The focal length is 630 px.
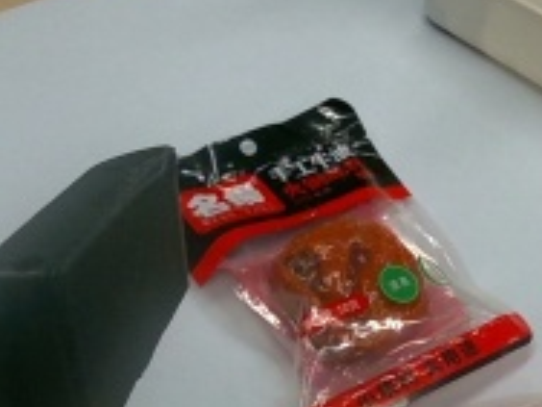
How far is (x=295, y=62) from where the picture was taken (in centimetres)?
37.2

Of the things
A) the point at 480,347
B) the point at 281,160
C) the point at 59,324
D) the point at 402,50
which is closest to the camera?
the point at 59,324

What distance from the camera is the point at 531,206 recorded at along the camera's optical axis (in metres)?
0.30

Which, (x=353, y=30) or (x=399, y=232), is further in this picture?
(x=353, y=30)

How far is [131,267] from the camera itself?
0.287 feet

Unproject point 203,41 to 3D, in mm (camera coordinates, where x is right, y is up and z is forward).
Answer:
(-38, 96, 386)

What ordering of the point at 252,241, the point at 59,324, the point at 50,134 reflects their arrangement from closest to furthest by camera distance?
the point at 59,324 < the point at 252,241 < the point at 50,134

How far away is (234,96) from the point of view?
351 mm

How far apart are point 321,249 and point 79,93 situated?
0.564 ft

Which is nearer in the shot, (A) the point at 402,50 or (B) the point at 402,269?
(B) the point at 402,269

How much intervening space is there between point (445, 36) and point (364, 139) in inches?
4.86

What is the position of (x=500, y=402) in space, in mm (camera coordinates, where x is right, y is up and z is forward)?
(88, -77, 229)

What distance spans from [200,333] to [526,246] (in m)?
0.15

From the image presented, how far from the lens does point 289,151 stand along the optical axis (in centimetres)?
31.1

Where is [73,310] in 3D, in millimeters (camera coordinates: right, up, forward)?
(-22, -12, 74)

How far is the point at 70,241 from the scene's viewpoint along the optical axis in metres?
0.08

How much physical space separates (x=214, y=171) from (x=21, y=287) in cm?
22.7

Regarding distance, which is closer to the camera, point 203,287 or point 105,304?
point 105,304

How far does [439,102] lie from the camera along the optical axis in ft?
1.15

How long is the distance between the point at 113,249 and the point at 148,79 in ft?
0.95

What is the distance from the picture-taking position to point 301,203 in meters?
0.28

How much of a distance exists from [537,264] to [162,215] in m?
0.23

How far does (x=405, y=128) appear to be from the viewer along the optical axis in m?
0.34
